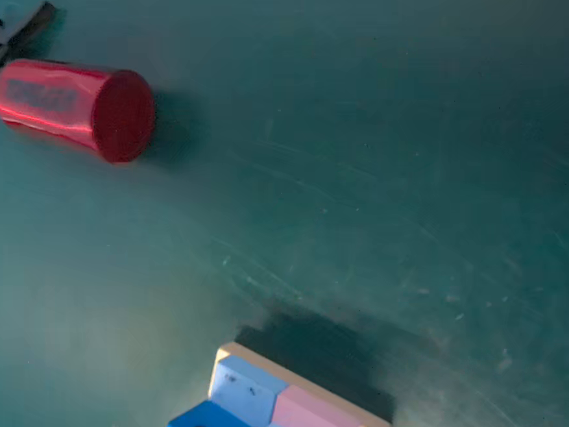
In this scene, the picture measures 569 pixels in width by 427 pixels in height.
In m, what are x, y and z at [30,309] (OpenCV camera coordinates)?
(-0.186, 0.067, 0.289)

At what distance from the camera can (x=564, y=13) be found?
0.560ft

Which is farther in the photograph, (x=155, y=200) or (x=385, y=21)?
(x=155, y=200)

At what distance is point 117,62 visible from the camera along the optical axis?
0.831 ft

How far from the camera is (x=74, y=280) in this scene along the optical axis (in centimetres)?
27.0

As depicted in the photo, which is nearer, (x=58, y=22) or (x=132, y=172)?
(x=132, y=172)

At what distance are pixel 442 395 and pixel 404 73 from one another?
11.6 centimetres

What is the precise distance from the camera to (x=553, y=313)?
0.17 metres

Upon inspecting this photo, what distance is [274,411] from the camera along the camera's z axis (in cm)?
17.8

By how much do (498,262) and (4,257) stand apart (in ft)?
1.04

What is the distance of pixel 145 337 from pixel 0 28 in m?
0.24

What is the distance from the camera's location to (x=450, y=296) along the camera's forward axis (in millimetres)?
183

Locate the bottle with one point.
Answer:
(72, 109)

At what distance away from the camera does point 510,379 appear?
17.6 centimetres

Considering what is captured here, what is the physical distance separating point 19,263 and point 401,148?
27.2cm

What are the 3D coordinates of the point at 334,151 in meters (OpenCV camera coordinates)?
(0.019, -0.025, 0.200)

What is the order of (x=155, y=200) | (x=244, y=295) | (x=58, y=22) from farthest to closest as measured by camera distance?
(x=58, y=22), (x=155, y=200), (x=244, y=295)

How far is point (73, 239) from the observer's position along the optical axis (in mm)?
270
